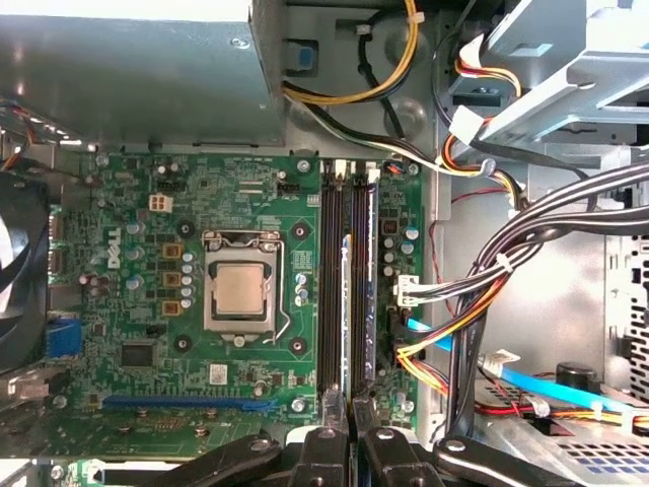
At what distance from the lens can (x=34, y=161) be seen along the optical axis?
230 millimetres

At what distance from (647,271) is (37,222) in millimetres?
374

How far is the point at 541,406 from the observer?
209 mm

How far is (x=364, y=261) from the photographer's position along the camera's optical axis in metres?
0.26

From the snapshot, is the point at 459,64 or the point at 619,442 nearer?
the point at 619,442

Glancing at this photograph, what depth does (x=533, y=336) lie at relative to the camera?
29.2cm

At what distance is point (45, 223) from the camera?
21.1 cm

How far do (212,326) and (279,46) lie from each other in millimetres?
174

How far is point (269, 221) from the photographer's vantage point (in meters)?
0.27

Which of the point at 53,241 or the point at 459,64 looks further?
the point at 53,241

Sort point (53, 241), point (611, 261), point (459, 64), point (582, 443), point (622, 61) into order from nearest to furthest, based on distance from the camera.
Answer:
point (622, 61), point (582, 443), point (459, 64), point (53, 241), point (611, 261)

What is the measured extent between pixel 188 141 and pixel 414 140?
0.509 feet

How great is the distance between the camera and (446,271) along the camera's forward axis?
0.938 ft

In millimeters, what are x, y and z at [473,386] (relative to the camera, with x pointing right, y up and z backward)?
(79, -73, -212)

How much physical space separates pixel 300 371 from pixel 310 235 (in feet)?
0.30

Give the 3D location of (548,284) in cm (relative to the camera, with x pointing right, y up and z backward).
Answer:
(16.4, -2.6, -29.1)

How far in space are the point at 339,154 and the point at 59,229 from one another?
19.3 cm

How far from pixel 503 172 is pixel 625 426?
14.9cm

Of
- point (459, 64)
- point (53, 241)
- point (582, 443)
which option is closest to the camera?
point (582, 443)

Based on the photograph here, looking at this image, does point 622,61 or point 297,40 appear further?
point 297,40

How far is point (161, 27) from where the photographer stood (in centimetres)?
13.0

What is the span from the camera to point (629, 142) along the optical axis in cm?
27.7

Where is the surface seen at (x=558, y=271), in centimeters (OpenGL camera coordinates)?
(17.2, -1.6, -29.2)
